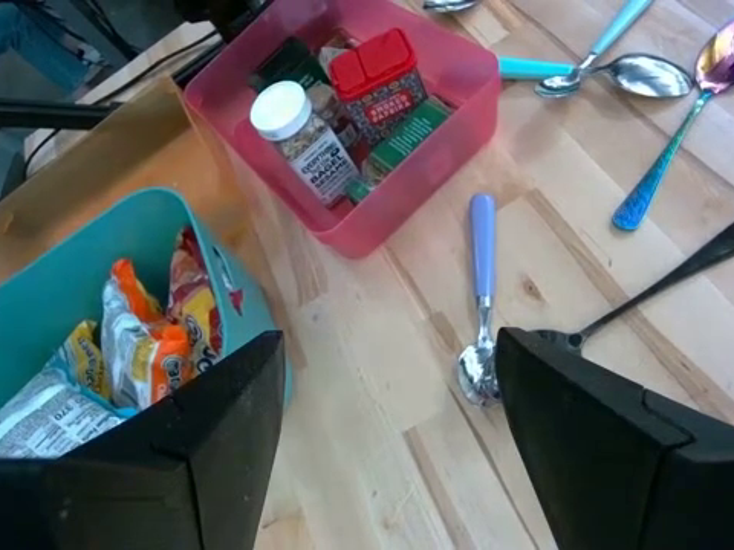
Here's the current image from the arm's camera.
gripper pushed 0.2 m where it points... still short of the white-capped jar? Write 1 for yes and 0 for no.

1

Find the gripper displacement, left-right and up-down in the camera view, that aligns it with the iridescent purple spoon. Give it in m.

0.252 right; 0.079 up

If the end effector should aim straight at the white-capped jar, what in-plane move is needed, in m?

0.057 left; 0.031 up

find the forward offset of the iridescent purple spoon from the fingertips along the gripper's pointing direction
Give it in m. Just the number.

0.278

